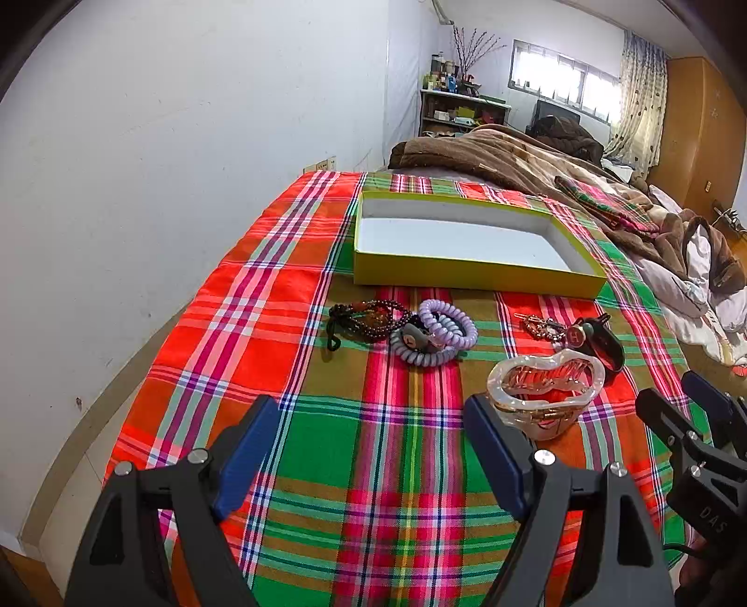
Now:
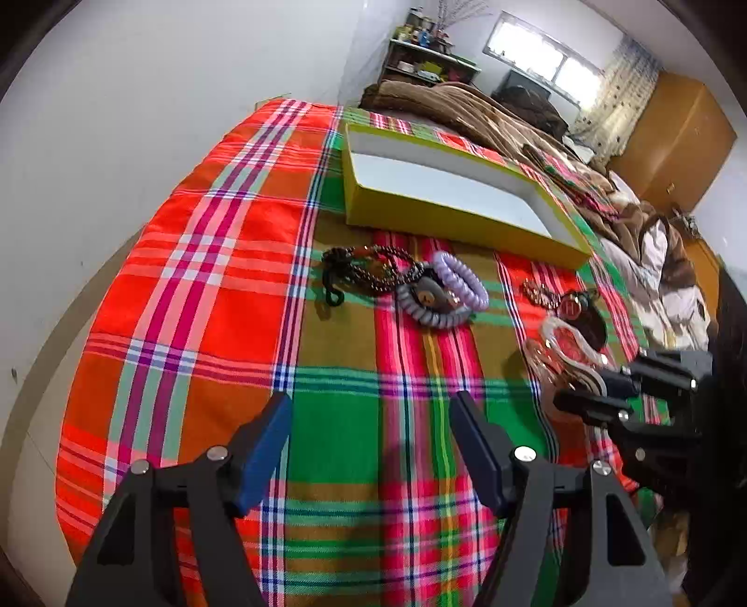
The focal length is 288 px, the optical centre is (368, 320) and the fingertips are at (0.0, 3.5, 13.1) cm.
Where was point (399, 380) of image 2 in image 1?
[379, 408]
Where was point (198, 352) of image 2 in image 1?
[229, 382]
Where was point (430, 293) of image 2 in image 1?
[411, 337]
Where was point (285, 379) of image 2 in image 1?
[288, 403]
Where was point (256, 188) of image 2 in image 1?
[284, 258]
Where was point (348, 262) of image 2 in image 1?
[348, 315]
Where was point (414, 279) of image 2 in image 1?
[401, 326]
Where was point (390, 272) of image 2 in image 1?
[384, 322]
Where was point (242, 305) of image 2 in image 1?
[265, 350]
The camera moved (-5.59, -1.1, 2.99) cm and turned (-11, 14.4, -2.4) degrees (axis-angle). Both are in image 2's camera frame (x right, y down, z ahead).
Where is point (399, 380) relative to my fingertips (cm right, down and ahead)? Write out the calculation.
In image 1: (379, 408)
Lens distortion: small
With the camera's turn undone = (379, 408) rotated by (11, -14.4, 2.4) degrees = (304, 350)
Shift in x = 304 - 399 = -95 px
Pixels from centre = 304 - 368 = -64 px
Depth = (focal length * move right - pixels from centre * move ahead) / shift = (288 * (-5.59) - (-64) * 2.99) / (-95) = (-1609.92 - (-191.36)) / (-95) = -1418.56 / (-95) = 14.9 cm
Right of the camera = (x - centre x) * depth / focal length = (399 - 368) * 14.9 / 288 = 1.6 cm
Down from the camera = (y - centre y) * depth / focal length = (380 - 320) * 14.9 / 288 = 3.1 cm
From the fingertips = (right, down, depth) - fingertips = (1.6, 3.1, 14.9) - (0.0, 3.5, 13.1) = (1.6, -0.4, 1.8) cm
Is that point where the fingertips would close? no
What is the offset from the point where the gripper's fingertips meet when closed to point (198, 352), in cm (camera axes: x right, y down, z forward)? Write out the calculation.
In image 1: (229, 382)
Lens distortion: large, but it mostly cancels out here
With the camera's turn undone = (229, 382) rotated by (11, -14.4, 2.4) degrees = (128, 323)
Shift in x = 128 - 198 = -70 px
Pixels from centre = 128 - 368 = -240 px
Depth = (focal length * move right - pixels from centre * move ahead) / shift = (288 * (-5.59) - (-240) * 2.99) / (-70) = (-1609.92 - (-717.6)) / (-70) = -892.32 / (-70) = 12.7 cm
Right of the camera: about -8.7 cm
Down from the camera: about 1.6 cm
From the fingertips = (right, down, depth) - fingertips = (-8.7, 1.6, 12.7) - (0.0, 3.5, 13.1) = (-8.7, -1.9, -0.4) cm
Is that point where the fingertips would close? no
